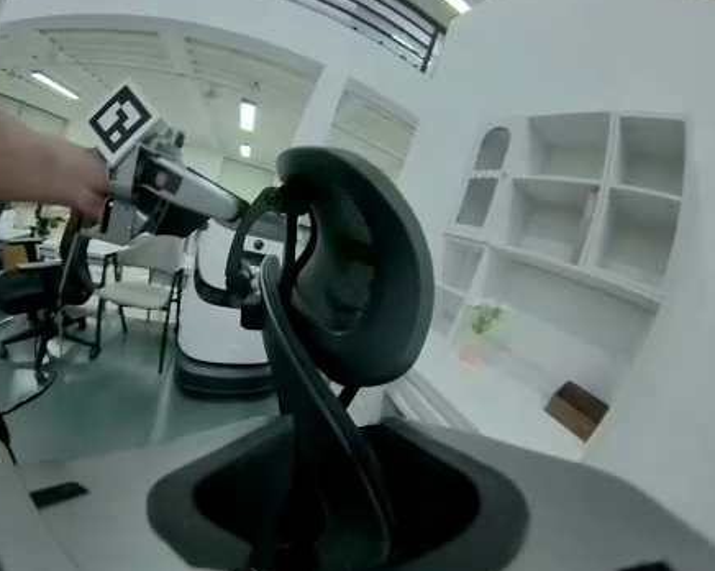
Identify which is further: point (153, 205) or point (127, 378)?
point (127, 378)

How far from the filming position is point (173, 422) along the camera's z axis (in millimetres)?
960

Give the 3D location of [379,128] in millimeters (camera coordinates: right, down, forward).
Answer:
(313, -2104, 3043)

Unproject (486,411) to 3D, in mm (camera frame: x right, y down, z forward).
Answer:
(385, 366, 640)

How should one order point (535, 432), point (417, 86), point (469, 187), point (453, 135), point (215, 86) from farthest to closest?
point (215, 86)
point (417, 86)
point (453, 135)
point (469, 187)
point (535, 432)

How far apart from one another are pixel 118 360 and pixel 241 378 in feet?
2.83

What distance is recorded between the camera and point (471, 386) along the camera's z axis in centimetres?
78.0

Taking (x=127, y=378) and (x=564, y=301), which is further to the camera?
(x=127, y=378)

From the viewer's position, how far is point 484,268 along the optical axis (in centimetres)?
106.0

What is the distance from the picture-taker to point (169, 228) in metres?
0.25

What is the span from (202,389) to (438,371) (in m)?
1.23

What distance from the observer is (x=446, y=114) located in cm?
173.3

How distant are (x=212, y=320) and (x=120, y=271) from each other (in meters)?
0.89

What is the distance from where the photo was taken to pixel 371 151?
12.665 feet

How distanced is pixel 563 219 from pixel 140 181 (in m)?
1.35

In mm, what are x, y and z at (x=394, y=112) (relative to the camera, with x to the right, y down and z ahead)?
(369, -1671, 2133)

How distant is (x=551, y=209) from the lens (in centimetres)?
96.6

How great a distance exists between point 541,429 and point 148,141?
1.07 meters

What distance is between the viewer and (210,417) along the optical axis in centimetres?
109.9

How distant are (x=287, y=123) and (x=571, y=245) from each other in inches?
159.94

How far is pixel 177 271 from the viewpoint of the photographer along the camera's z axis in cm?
128.9

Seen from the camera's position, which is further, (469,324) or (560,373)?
(469,324)

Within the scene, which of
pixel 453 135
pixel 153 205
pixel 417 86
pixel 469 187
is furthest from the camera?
pixel 417 86
